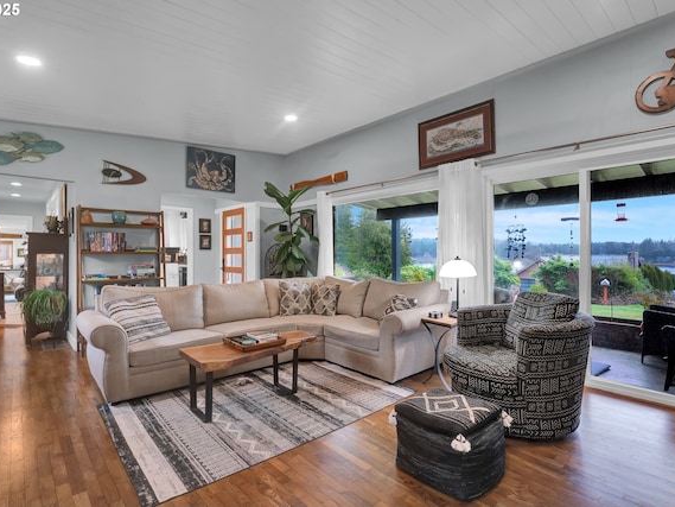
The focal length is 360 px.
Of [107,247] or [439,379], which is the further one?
[107,247]

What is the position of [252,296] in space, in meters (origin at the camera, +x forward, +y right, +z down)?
(4.32, -1.01, 0.50)

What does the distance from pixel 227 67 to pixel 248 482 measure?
3157 mm

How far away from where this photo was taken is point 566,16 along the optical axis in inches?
101

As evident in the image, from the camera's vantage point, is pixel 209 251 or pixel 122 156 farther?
pixel 209 251

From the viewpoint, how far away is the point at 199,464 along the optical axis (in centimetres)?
210

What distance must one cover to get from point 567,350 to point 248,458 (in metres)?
2.04

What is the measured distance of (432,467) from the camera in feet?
6.08

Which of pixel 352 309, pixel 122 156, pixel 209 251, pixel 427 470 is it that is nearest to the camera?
pixel 427 470

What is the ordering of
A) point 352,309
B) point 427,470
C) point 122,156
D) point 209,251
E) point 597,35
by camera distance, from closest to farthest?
point 427,470 → point 597,35 → point 352,309 → point 122,156 → point 209,251

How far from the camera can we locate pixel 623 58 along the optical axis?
113 inches

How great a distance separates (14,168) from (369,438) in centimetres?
512

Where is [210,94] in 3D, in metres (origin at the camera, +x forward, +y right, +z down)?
(3.77, -1.30, -1.64)

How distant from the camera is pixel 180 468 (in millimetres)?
2067

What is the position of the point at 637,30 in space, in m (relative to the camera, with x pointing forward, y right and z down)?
(2.79, 2.35, -1.75)

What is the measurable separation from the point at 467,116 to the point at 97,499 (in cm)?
427

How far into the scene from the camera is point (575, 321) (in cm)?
229

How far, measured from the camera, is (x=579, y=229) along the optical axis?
128 inches

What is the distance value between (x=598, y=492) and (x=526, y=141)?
9.39ft

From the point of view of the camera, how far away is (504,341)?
9.50ft

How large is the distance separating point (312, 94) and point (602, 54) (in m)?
2.61

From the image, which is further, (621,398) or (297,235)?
(297,235)

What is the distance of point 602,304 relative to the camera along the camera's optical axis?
3.16 m
